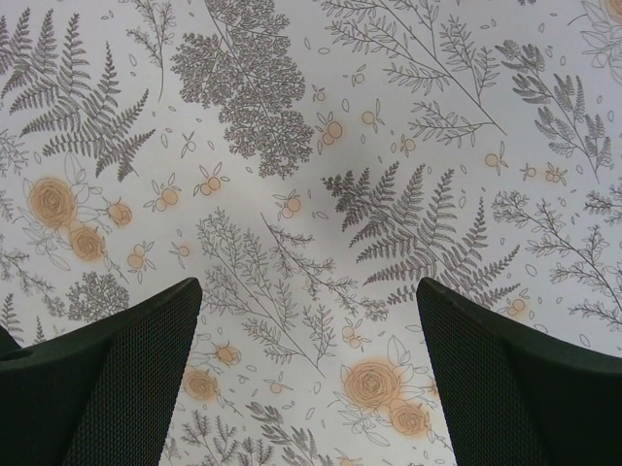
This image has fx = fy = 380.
the spot at pixel (173, 397) depth from viewpoint	4.8 in
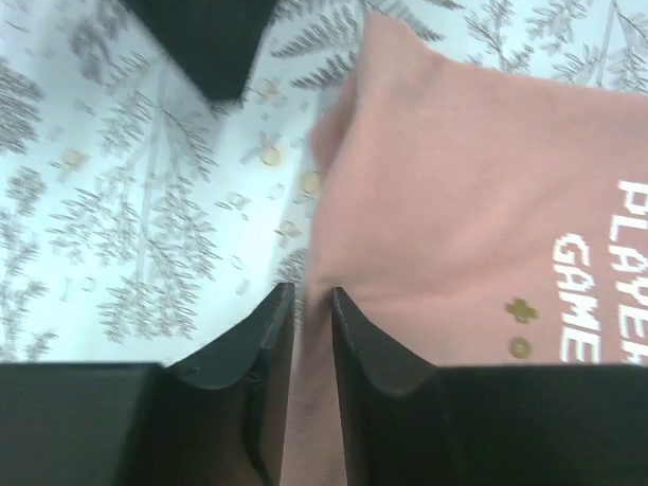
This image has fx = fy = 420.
the spot at pixel (190, 5) depth from viewpoint	4.2 in
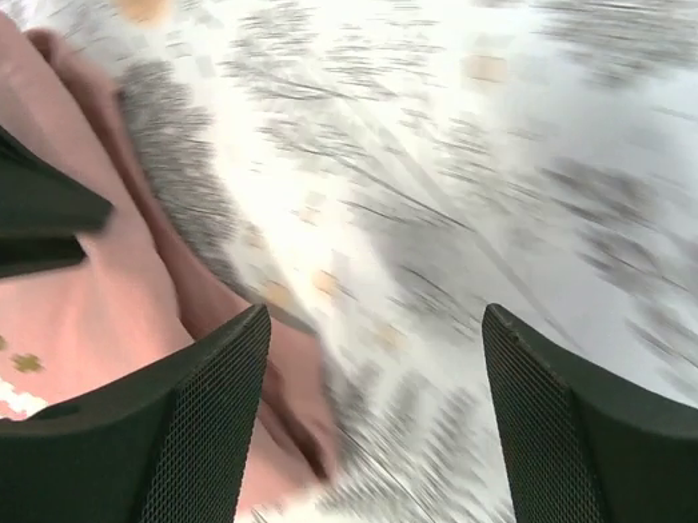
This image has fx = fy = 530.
the spot at pixel (379, 8) depth from viewpoint	6.9 in
